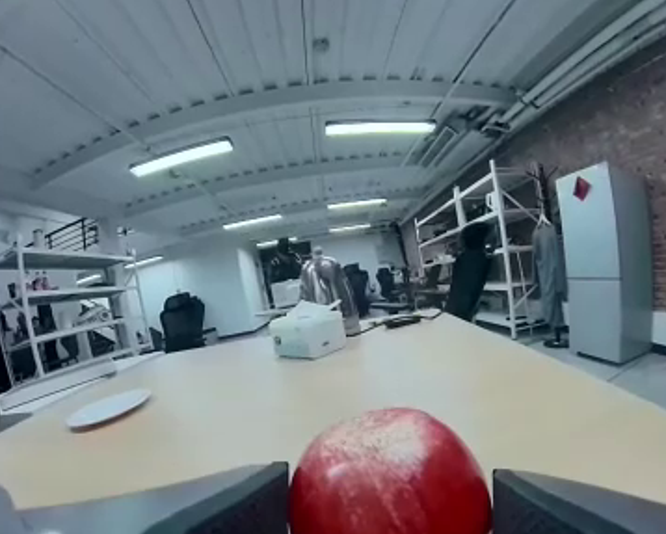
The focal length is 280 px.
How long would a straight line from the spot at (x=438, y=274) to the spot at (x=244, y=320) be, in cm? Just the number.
382.2
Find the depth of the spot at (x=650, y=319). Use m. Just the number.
1.372
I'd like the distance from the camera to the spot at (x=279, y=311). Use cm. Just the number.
267.8
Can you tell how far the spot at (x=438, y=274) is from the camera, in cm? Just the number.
386.9
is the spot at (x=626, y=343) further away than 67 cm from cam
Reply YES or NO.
YES
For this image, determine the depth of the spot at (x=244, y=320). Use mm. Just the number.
5603
